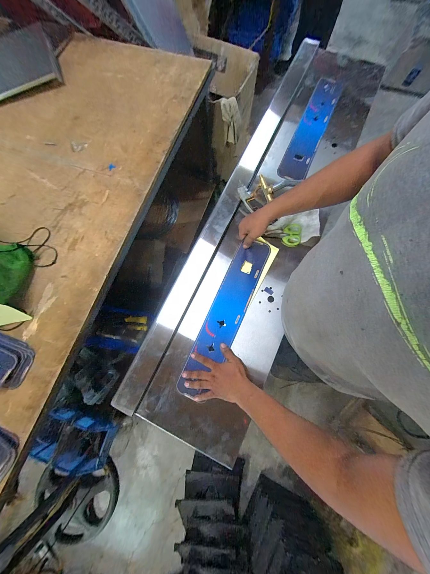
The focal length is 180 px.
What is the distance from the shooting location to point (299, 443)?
298mm

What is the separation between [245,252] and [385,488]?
1.652ft

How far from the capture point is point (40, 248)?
0.550 meters

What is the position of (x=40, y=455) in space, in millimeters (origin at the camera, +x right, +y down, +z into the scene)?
(-829, 797, 876)

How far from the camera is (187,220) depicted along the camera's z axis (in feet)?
4.174

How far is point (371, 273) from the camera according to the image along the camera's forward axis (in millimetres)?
183

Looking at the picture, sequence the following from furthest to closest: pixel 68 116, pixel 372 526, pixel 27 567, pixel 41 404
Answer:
pixel 27 567, pixel 68 116, pixel 41 404, pixel 372 526

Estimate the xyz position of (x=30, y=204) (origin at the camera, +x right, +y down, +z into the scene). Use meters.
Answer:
(-0.601, -0.267, 0.601)

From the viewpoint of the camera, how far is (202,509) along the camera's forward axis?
3.143ft

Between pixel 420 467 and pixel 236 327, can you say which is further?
pixel 236 327

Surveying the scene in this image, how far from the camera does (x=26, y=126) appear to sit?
66.5cm

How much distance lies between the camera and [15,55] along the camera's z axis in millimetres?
782

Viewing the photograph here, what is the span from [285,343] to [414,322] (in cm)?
43.1

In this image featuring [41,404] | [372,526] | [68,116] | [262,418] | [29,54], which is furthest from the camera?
[29,54]

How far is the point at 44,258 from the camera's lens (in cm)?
55.4

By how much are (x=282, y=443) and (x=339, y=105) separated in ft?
3.549

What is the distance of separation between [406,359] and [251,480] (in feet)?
4.760

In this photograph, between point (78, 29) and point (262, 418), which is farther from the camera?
point (78, 29)

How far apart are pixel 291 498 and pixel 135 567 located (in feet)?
3.130

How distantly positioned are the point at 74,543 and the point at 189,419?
1.455 metres

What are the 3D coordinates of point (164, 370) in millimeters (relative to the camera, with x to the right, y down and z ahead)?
(-139, 232, 511)

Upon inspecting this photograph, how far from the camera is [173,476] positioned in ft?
3.736

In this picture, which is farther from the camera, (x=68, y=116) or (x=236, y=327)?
(x=68, y=116)
